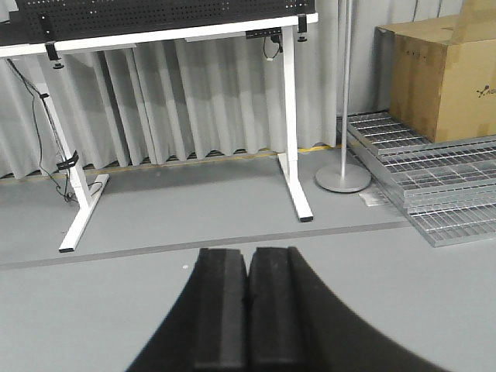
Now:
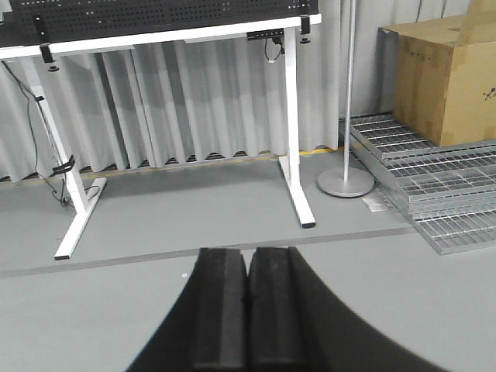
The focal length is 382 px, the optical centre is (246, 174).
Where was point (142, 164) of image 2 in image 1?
[143, 161]
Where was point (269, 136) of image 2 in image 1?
[268, 133]
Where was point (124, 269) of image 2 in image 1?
[126, 261]
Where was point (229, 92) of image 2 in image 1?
[228, 90]
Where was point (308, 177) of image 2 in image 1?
[307, 173]
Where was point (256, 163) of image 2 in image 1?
[256, 160]
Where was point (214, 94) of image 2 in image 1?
[214, 92]
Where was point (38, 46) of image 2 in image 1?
[43, 44]
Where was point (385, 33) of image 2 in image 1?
[382, 33]
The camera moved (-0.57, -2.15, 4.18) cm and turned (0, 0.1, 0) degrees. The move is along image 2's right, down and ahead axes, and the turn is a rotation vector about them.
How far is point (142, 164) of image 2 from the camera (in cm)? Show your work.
Same point in image 1: (143, 161)
Lens distortion: small
Corrected for the turn = (143, 161) rotated by (0, -0.1, 0) degrees = (142, 161)
Shift in y = 161 − 164 = -3 px, too small to triangulate
Estimated depth ≈ 230.6 cm
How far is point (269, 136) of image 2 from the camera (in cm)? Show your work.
Same point in image 1: (268, 133)
Lens distortion: small
Corrected for the turn = (268, 133) rotated by (0, -0.1, 0) degrees = (267, 133)
Shift in y = 133 − 136 = -3 px, too small to triangulate
Estimated depth ≈ 228.1 cm
